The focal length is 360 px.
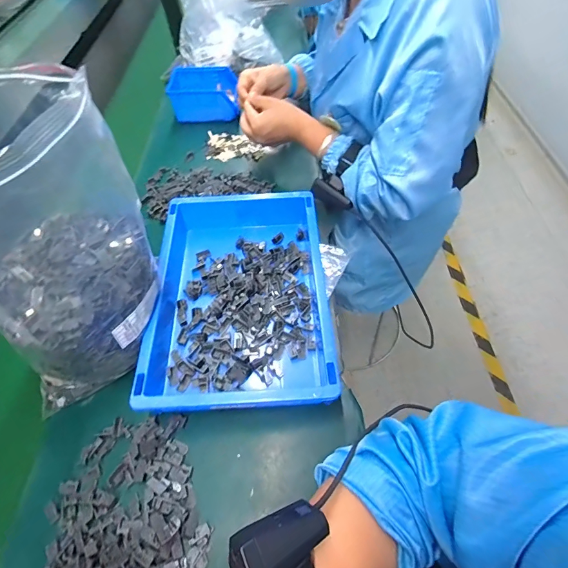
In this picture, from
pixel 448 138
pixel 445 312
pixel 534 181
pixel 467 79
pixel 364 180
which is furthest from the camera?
pixel 534 181

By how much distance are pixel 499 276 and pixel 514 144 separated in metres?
1.003

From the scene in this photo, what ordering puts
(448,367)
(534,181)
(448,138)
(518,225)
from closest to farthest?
1. (448,138)
2. (448,367)
3. (518,225)
4. (534,181)

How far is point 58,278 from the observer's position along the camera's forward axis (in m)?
0.350

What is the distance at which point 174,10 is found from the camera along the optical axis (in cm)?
90.0

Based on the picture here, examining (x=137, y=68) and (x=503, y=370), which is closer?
(x=137, y=68)

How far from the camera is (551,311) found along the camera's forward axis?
130.5 centimetres

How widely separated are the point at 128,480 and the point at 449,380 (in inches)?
40.63

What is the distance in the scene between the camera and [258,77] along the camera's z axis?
25.12 inches

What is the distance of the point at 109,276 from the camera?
1.190 feet

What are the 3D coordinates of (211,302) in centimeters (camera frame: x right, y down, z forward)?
(-9.7, 2.4, 47.8)

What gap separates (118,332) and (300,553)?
9.87 inches

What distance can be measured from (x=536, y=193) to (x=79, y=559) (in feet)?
6.918

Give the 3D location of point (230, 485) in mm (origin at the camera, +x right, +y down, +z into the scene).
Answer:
(-55, 207, 369)

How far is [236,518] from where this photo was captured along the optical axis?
35.2 cm

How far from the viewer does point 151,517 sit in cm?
34.1

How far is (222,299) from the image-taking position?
0.477 metres

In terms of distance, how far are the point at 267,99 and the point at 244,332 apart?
0.388m

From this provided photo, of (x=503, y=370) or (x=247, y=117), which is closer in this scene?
(x=247, y=117)

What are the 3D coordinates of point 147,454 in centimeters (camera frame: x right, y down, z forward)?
(-14.4, 18.0, 37.9)

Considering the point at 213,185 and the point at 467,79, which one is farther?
the point at 213,185

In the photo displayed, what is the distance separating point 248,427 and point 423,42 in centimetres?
48.0

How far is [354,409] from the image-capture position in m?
0.405
